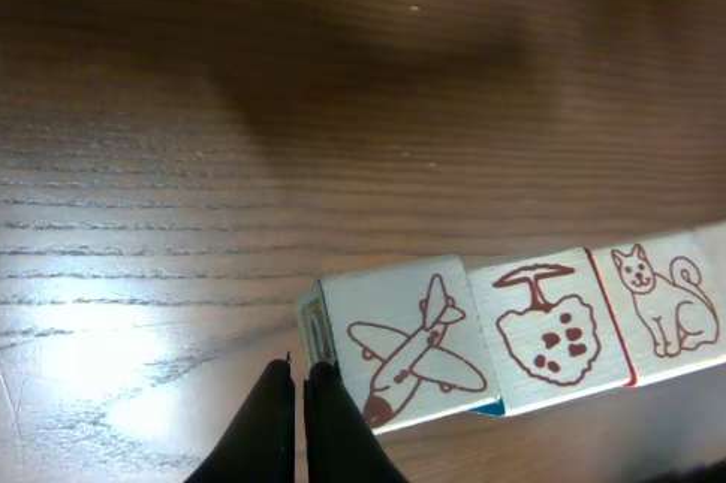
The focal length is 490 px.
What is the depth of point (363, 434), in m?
0.065
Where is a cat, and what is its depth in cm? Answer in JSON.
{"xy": [672, 302], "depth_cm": 10.8}
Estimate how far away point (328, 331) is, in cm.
8.8
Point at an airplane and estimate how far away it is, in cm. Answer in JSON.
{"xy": [412, 356], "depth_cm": 8.8}
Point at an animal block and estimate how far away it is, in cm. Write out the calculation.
Pixel: (559, 358)
Edges: (534, 259), (565, 399)
Apparent size = sqrt((565 - 534)^2 + (399 - 259)^2) = 143 px
Actual size ≈ 2.9 cm
Distance from the camera = focal length * actual size / apparent size = 490 * 2.9 / 143 = 9.9 cm
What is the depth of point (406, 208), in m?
0.194
